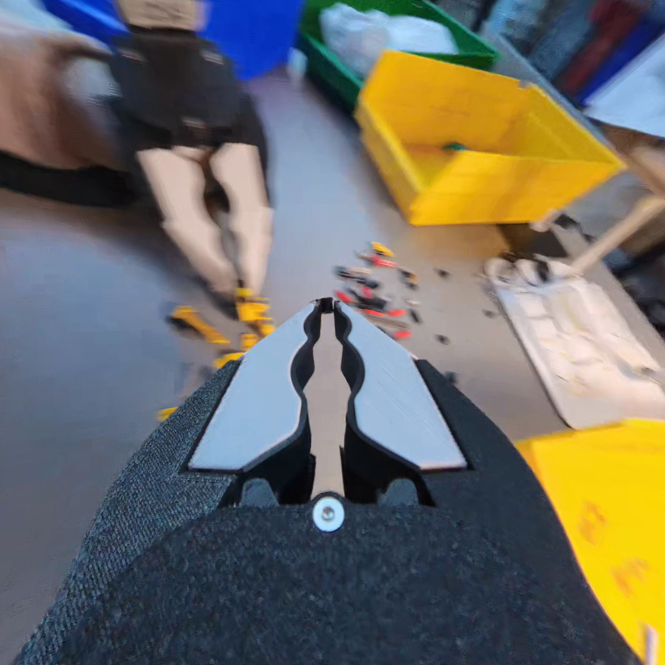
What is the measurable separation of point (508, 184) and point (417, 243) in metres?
0.13

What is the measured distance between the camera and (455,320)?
0.30 m

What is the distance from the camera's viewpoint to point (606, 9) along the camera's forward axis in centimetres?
315.5

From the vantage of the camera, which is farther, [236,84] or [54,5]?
[54,5]

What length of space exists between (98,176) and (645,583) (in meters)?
0.56

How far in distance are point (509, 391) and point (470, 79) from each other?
0.45 meters

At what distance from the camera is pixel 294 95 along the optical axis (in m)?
0.45

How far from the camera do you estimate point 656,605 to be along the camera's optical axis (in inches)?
8.31

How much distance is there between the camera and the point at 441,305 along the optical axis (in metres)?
0.31

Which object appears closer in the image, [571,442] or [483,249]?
[571,442]

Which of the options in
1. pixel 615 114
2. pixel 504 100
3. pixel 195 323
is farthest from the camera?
pixel 504 100

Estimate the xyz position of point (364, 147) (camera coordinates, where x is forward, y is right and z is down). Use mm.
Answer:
(428, 49, -282)

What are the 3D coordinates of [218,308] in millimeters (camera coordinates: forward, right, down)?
(241, -98, -21)

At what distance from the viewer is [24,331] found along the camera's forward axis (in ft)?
0.64

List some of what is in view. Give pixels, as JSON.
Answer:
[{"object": "tiny black pin", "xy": [326, 303]}]

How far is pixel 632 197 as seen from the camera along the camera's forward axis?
2.52m

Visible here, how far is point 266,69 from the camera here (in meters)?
0.46

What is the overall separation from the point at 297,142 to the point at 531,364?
408 mm
